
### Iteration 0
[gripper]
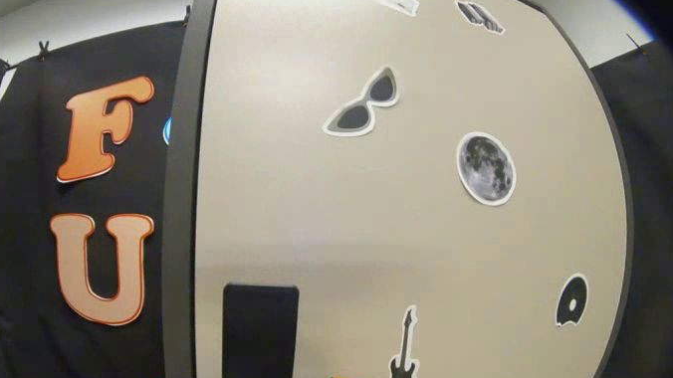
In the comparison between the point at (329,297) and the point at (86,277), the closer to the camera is the point at (329,297).
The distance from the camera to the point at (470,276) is 17 cm.

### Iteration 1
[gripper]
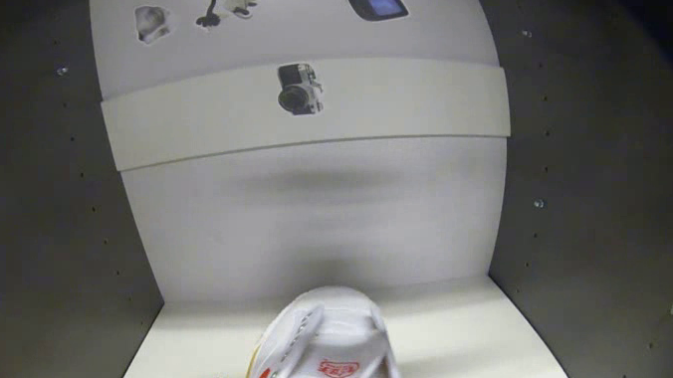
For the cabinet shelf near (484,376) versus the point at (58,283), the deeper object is the cabinet shelf near (484,376).
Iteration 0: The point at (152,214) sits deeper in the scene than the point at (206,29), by 45 cm.

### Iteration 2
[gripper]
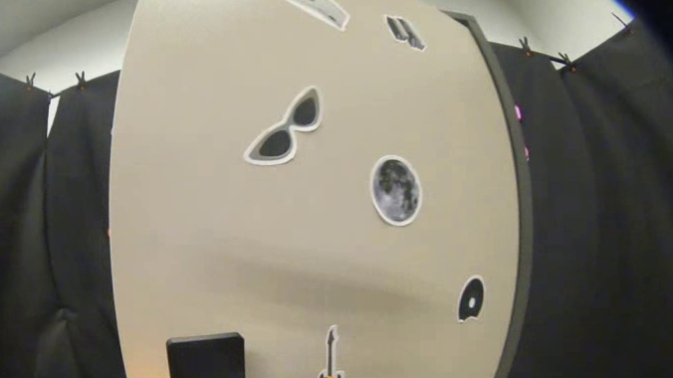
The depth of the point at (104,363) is 72 cm.
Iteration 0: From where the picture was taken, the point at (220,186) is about 16 cm away.
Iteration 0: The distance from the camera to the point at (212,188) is 16 cm.

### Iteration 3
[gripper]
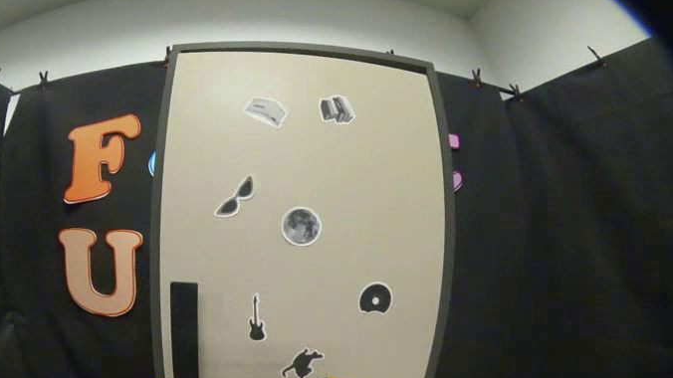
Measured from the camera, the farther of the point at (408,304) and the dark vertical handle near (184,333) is the point at (408,304).
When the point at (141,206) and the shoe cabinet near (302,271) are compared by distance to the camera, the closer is the shoe cabinet near (302,271).
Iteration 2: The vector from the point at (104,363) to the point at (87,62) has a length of 139 cm.
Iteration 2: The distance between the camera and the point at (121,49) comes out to 102 cm.
